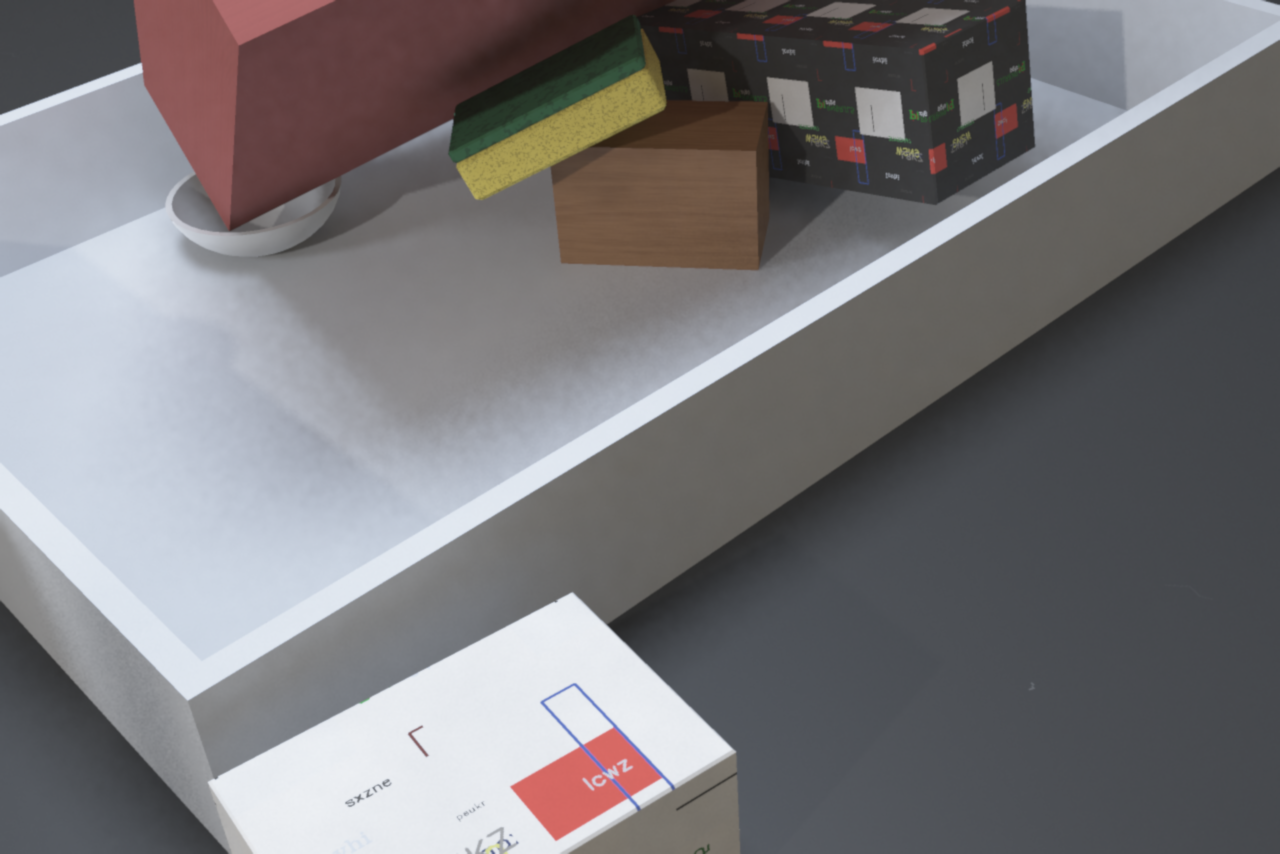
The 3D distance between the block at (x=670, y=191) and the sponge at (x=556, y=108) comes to 7.0cm.
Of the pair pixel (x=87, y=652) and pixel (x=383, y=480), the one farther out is pixel (x=383, y=480).
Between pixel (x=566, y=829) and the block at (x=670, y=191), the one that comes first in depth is pixel (x=566, y=829).
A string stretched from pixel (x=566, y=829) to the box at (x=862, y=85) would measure 39.8cm.
